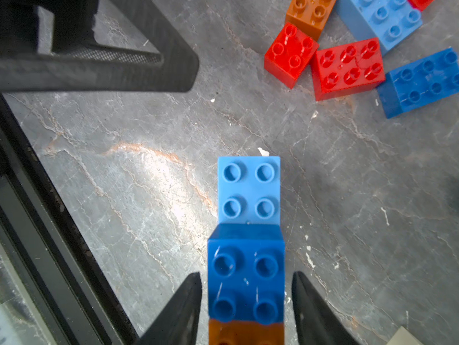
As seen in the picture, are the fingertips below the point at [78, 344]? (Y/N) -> N
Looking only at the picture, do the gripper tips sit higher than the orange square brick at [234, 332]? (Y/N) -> Y
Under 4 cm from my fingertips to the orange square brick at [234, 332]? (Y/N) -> Y
